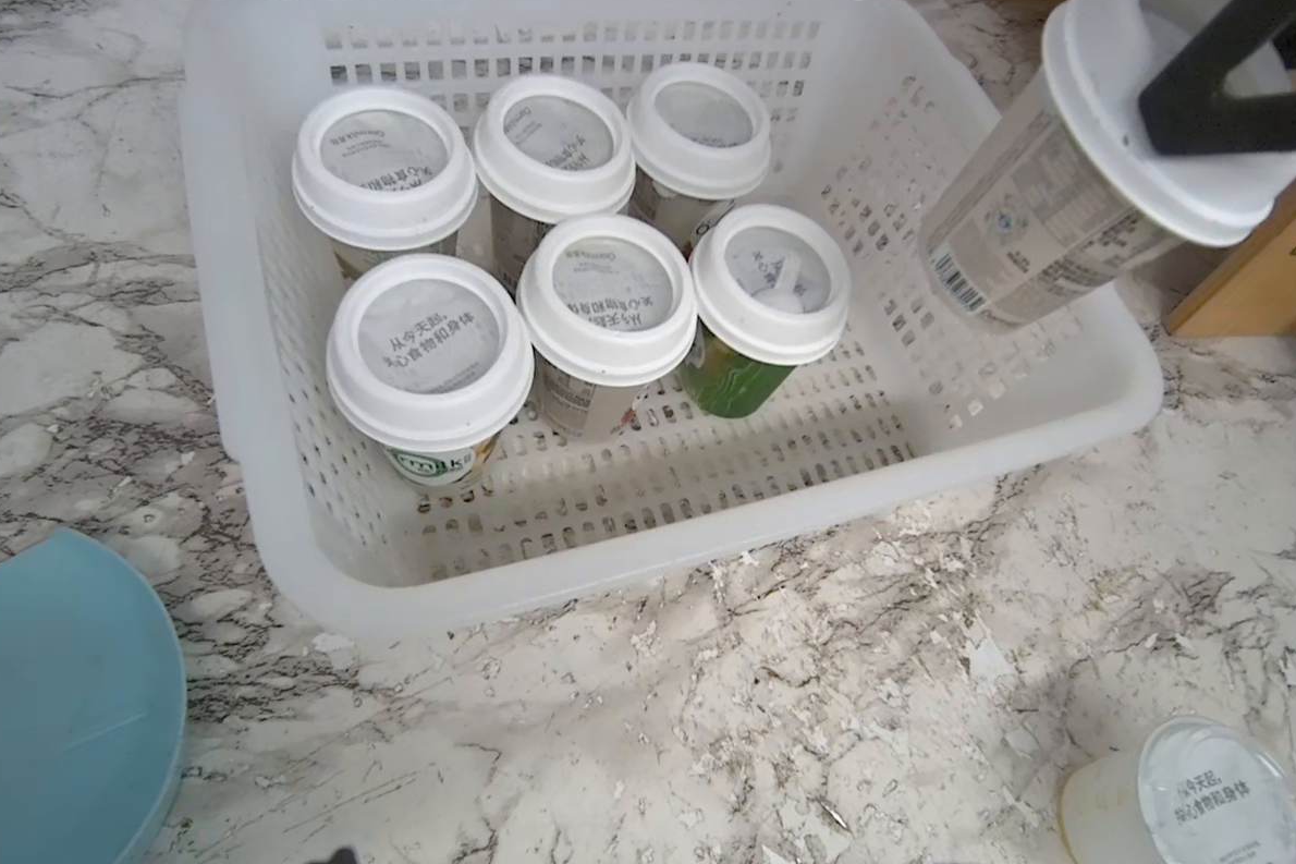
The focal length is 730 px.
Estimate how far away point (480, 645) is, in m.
0.30
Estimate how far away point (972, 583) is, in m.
0.37
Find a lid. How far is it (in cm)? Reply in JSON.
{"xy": [429, 360], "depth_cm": 25.2}
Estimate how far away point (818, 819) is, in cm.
30.2
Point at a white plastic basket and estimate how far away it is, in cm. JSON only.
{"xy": [924, 410], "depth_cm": 37.4}
